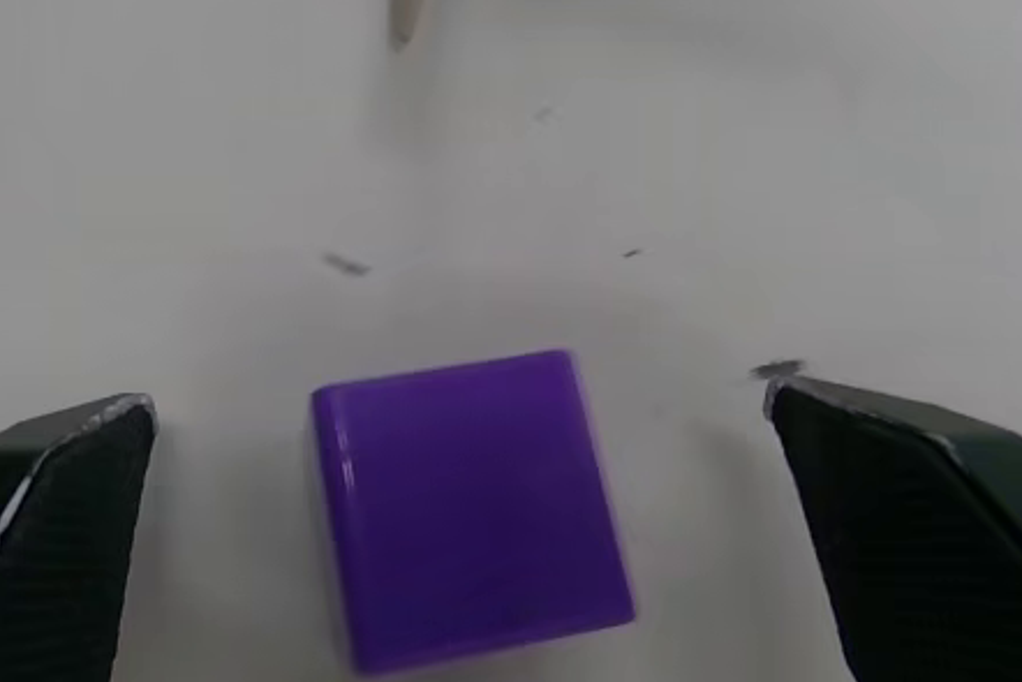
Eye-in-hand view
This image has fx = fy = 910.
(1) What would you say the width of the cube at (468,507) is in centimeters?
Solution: 2.9 cm
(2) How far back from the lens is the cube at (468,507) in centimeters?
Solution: 9.1 cm
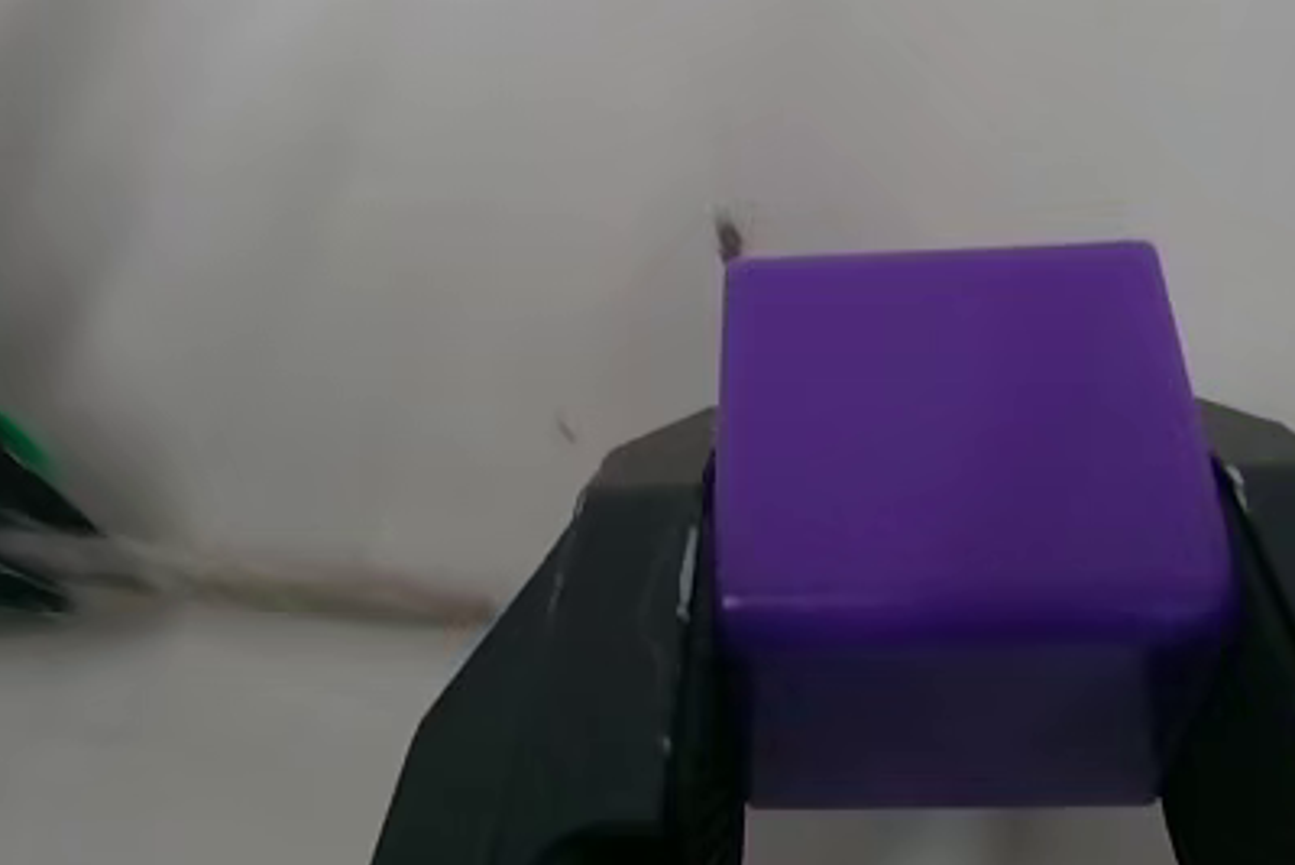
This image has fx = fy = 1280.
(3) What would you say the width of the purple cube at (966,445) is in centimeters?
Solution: 2.8 cm
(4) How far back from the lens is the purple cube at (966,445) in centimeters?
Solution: 7.4 cm
